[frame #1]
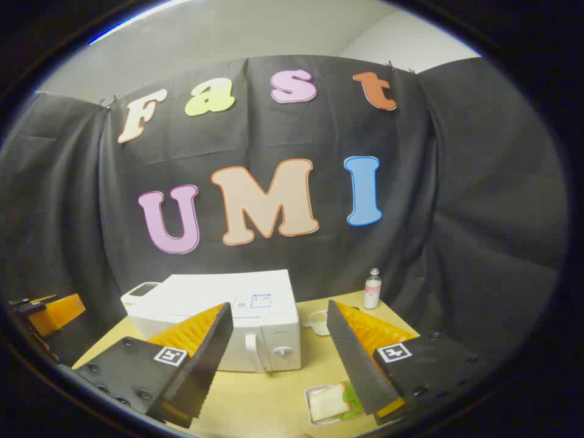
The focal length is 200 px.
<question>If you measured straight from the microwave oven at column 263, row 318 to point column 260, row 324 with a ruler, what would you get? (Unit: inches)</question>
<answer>0.8 inches</answer>
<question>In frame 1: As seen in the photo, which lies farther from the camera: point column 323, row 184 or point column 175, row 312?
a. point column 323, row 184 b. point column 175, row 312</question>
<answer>a</answer>
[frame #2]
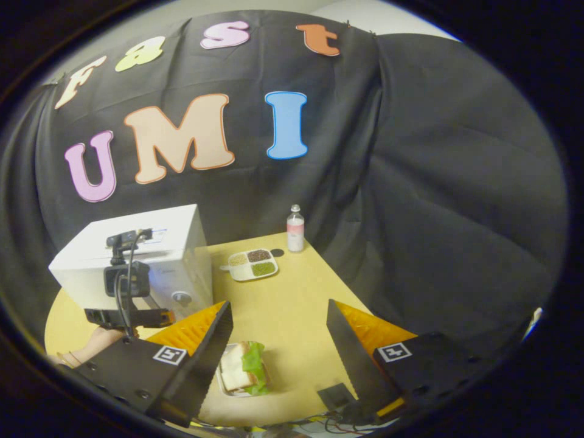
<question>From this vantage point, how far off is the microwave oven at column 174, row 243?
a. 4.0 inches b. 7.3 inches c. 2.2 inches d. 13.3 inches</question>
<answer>d</answer>
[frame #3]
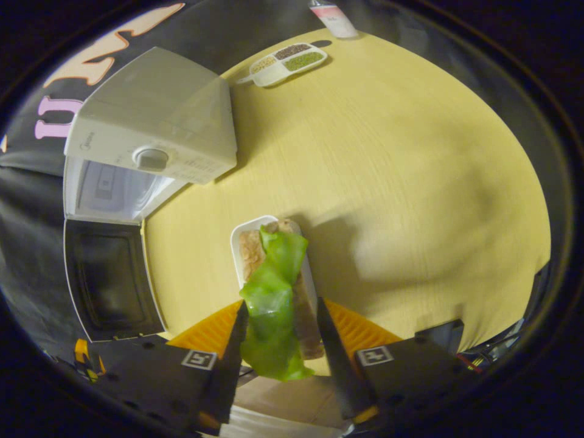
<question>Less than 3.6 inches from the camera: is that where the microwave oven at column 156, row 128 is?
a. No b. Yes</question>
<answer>a</answer>
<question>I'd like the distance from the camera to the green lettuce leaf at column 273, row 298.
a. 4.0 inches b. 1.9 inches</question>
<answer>a</answer>
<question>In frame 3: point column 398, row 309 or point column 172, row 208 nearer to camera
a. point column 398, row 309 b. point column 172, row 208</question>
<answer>a</answer>
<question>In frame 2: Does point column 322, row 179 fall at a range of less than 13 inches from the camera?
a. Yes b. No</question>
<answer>b</answer>
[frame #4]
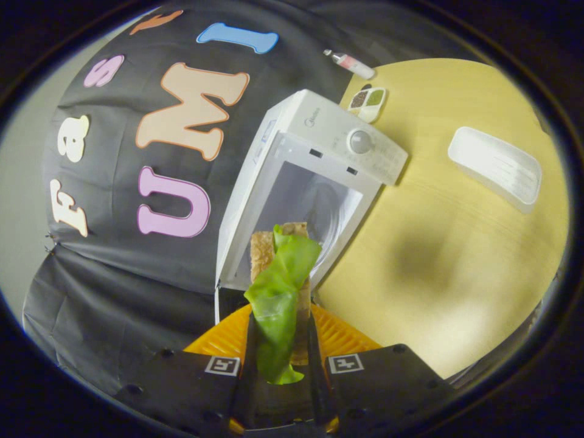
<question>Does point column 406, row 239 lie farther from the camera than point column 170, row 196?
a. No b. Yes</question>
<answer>a</answer>
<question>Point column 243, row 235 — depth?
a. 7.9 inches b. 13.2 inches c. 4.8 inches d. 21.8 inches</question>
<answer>b</answer>
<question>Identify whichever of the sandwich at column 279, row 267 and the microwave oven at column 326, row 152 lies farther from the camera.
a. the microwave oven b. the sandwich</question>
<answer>a</answer>
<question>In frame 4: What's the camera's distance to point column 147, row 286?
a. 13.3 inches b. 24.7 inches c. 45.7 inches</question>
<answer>b</answer>
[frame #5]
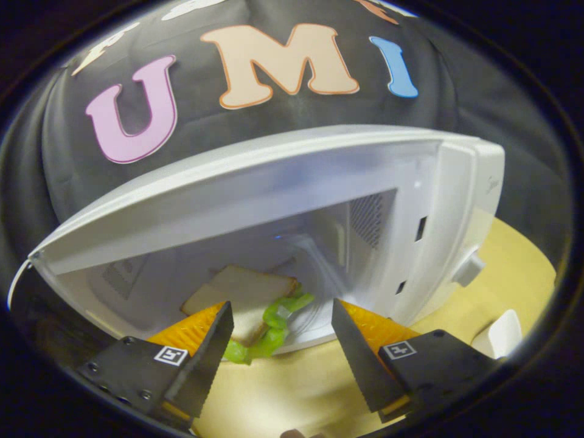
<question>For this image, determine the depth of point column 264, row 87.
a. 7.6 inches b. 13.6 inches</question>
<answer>b</answer>
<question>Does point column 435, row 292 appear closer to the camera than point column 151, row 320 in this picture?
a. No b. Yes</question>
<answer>b</answer>
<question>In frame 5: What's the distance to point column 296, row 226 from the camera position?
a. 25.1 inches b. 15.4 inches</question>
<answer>b</answer>
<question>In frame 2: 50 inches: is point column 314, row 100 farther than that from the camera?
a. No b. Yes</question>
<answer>a</answer>
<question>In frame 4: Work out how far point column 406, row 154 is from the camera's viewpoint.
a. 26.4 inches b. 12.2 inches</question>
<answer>b</answer>
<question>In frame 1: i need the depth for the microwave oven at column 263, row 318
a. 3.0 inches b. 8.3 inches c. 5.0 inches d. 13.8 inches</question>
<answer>d</answer>
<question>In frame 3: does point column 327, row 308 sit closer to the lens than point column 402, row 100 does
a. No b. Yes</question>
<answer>b</answer>
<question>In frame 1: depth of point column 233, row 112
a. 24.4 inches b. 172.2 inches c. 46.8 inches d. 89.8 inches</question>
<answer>a</answer>
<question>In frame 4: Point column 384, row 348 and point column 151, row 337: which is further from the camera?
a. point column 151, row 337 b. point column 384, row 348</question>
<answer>a</answer>
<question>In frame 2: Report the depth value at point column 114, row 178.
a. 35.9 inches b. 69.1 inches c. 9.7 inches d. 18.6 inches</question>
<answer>d</answer>
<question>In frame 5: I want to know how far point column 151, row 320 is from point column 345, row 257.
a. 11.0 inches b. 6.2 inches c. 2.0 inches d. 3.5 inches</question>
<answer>a</answer>
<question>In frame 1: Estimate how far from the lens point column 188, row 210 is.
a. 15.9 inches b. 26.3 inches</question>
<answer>b</answer>
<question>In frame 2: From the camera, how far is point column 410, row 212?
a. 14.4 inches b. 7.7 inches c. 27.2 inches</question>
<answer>c</answer>
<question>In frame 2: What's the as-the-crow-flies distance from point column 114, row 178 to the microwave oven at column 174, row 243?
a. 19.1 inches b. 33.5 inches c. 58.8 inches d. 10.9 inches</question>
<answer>a</answer>
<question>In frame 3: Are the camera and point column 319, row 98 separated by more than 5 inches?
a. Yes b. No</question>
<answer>a</answer>
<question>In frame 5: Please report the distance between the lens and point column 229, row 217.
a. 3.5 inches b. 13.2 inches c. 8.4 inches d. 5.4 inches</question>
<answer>a</answer>
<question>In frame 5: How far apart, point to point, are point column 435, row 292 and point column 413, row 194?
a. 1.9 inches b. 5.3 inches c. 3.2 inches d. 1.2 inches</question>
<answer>b</answer>
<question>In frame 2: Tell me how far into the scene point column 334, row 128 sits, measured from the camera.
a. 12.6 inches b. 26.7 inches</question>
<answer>b</answer>
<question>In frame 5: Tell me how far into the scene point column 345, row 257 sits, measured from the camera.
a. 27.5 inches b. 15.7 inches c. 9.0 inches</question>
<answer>c</answer>
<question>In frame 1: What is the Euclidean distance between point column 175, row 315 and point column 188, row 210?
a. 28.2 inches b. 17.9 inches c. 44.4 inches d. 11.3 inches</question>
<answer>b</answer>
